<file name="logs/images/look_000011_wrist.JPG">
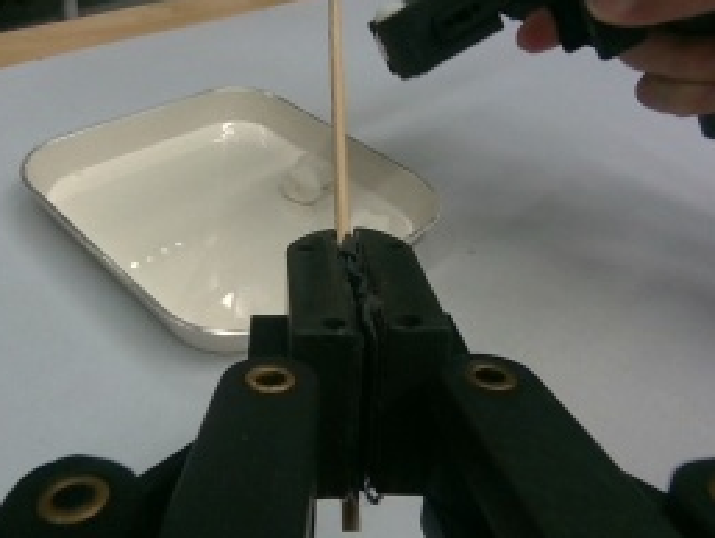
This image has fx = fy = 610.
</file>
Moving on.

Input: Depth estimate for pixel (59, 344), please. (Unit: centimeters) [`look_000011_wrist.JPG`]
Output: Maybe 20.6 cm.
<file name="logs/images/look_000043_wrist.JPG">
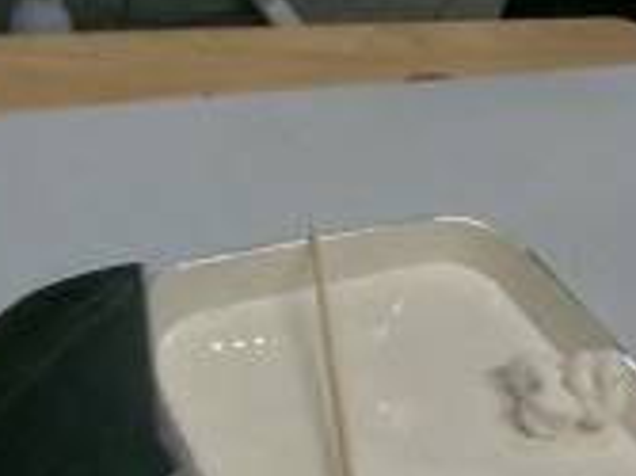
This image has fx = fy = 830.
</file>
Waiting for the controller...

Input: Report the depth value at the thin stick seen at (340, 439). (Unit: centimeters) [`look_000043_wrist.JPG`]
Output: About 24.5 cm from the camera.
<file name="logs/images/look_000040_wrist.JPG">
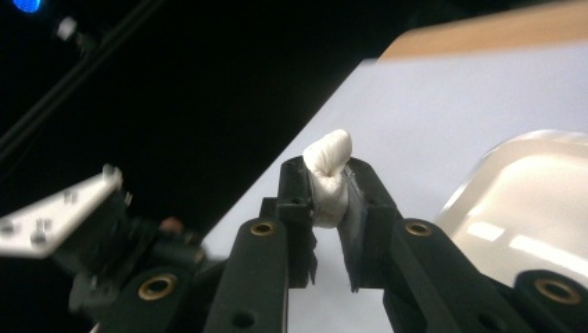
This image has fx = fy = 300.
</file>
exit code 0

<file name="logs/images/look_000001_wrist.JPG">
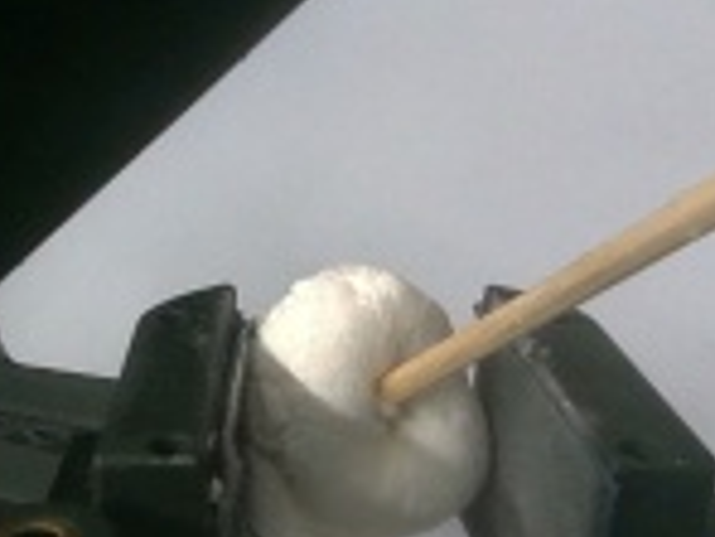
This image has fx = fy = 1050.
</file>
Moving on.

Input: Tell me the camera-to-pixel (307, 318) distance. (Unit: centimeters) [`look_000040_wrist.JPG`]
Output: About 26.4 cm.
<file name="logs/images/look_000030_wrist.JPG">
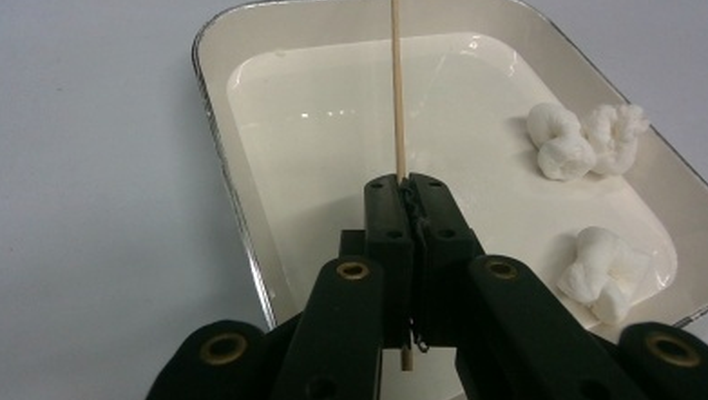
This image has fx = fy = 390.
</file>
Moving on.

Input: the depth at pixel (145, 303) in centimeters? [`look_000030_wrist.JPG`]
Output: Looks like 10.2 cm.
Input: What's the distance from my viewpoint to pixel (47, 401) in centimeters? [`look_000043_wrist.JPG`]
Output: 7.7 cm or so.
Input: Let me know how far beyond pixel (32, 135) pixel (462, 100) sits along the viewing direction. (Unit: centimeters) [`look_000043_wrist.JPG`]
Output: 8.9 cm behind.
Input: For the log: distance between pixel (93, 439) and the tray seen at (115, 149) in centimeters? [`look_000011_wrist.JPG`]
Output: About 16.1 cm, straight-line.
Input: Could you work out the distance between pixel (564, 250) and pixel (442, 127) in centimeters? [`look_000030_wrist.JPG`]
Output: Around 6.1 cm, point to point.
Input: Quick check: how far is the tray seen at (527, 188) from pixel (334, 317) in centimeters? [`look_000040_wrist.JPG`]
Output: Looks like 17.5 cm.
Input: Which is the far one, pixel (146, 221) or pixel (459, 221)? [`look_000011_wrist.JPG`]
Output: Pixel (459, 221) is deeper.
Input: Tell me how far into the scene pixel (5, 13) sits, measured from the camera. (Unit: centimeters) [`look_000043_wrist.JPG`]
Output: About 167.4 cm.
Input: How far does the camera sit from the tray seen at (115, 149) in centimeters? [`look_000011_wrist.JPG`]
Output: Looks like 29.1 cm.
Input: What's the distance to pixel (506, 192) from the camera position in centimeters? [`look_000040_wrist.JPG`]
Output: It's 22.1 cm away.
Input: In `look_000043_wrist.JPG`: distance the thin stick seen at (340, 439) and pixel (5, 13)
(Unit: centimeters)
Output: I get 161.5 cm.
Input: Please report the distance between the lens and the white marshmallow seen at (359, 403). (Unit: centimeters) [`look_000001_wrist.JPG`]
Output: The camera is 9.6 cm from the white marshmallow seen at (359, 403).
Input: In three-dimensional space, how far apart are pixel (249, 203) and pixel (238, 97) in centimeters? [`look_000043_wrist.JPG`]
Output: That's roughly 7.7 cm.
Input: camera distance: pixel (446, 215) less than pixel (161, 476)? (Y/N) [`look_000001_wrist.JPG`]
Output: N
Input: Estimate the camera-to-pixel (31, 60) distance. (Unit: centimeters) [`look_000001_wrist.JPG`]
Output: About 79.1 cm from the camera.
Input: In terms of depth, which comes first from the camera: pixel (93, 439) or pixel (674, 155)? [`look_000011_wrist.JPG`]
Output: Closer: pixel (93, 439)
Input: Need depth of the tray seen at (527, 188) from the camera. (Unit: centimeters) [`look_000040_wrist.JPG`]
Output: Looks like 21.3 cm.
